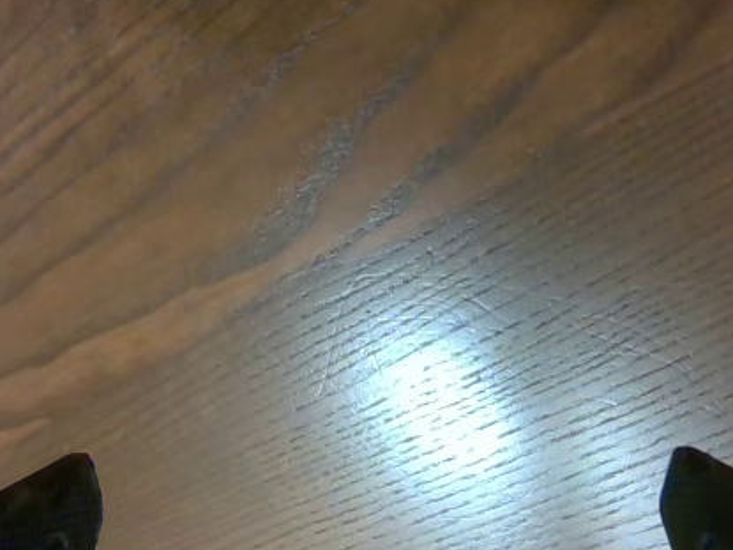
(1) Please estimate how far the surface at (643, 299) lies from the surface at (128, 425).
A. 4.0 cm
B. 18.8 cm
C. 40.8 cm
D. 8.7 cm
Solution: B.
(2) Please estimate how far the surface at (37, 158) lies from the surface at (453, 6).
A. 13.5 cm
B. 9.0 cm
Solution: A.
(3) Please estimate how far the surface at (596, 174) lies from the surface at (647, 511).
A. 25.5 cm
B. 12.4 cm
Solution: B.
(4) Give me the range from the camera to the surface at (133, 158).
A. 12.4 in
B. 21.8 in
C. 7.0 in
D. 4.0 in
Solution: C.
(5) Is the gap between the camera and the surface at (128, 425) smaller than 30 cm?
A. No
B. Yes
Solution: B.
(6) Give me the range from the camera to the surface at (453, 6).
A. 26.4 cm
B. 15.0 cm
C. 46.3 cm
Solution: B.
